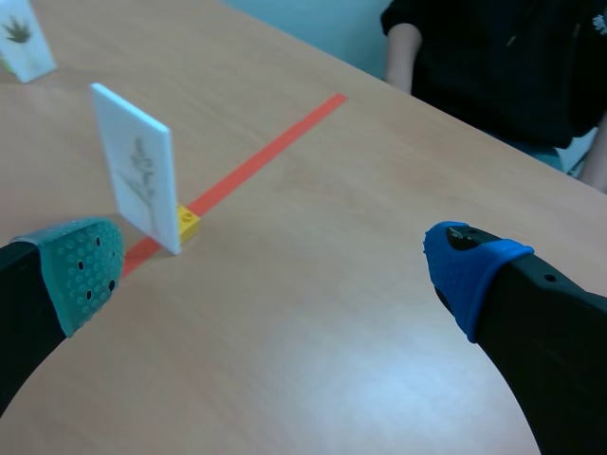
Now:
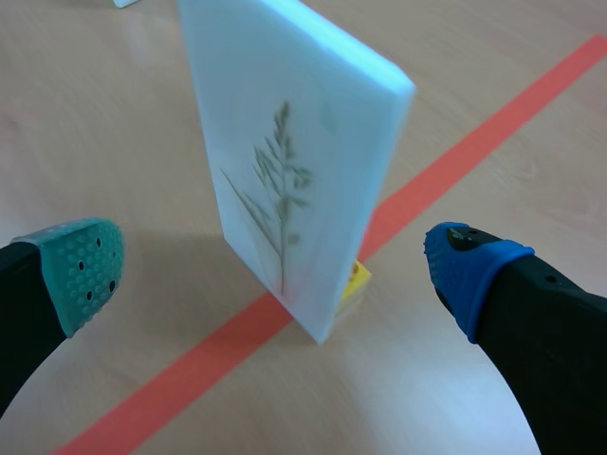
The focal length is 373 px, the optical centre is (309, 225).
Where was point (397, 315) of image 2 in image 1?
[218, 239]
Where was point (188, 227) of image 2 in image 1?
[96, 211]
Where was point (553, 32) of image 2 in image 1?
[313, 92]
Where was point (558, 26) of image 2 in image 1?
[316, 88]
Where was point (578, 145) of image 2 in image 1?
[318, 152]
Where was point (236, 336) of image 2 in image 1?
[131, 258]
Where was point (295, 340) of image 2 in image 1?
[164, 256]
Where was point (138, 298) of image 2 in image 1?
hidden
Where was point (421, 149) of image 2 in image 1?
[232, 160]
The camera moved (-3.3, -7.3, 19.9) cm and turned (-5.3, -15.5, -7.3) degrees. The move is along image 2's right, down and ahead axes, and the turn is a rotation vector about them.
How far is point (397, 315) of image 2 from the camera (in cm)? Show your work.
Same point in image 1: (218, 239)
Lens distortion: small
Corrected for the turn = (218, 239) rotated by (5.3, 15.5, 7.3) degrees = (322, 199)
Disparity in y = 199 - 315 = -116 px
Pixels from centre = 199 - 225 = -26 px
Depth = (focal length · move down - pixels from centre · move ahead) / disparity = (373 · (-7.3) - (-26) · 19.9) / (-116) = (-2722.9 - (-517.4)) / (-116) = -2205.5 / (-116) = 19.0 cm
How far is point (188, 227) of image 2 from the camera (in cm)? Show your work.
Same point in image 1: (96, 211)
Lens distortion: small
Corrected for the turn = (96, 211) rotated by (5.3, 15.5, 7.3) degrees = (218, 161)
Disparity in y = 161 - 227 = -66 px
Pixels from centre = 161 - 225 = -64 px
Depth = (focal length · move down - pixels from centre · move ahead) / disparity = (373 · (-7.3) - (-64) · 19.9) / (-66) = (-2722.9 - (-1273.6)) / (-66) = -1449.3 / (-66) = 22.0 cm
